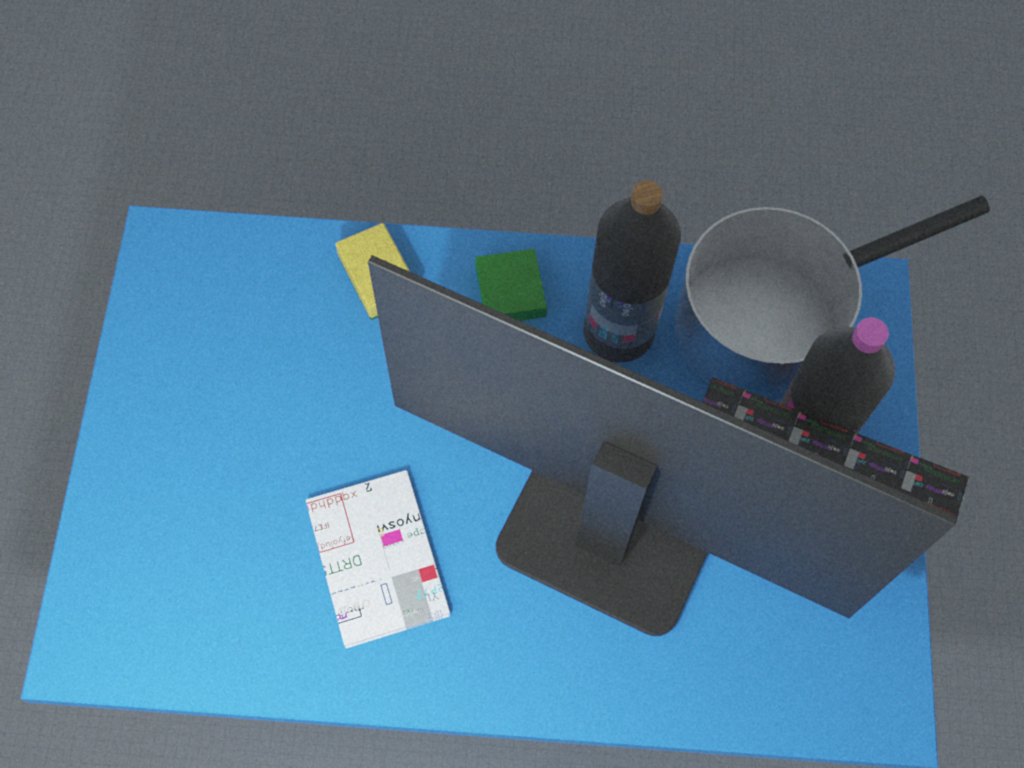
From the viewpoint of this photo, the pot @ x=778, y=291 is 157cm away.
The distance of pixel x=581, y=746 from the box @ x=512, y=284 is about 99cm.
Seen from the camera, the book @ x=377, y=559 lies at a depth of 142cm.
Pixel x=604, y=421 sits 115cm from the camera.
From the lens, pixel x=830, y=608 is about 130cm away.
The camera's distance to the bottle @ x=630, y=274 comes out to 133cm.
